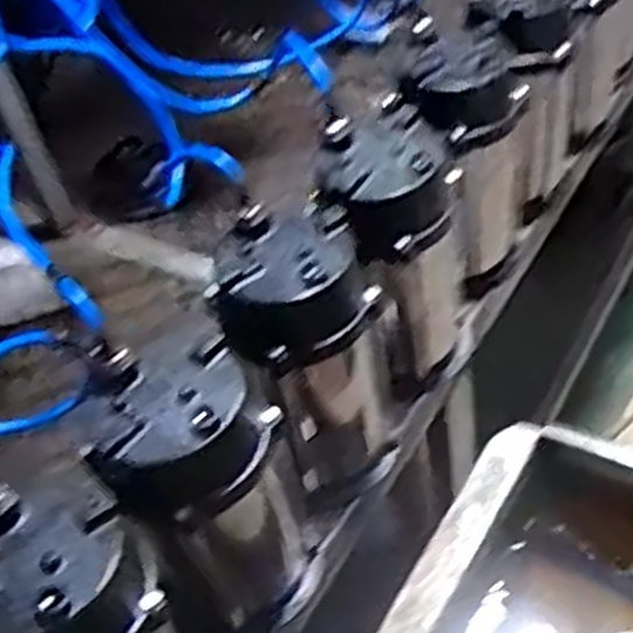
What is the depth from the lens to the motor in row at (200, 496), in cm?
70.8
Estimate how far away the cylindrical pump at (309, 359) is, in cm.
79.6
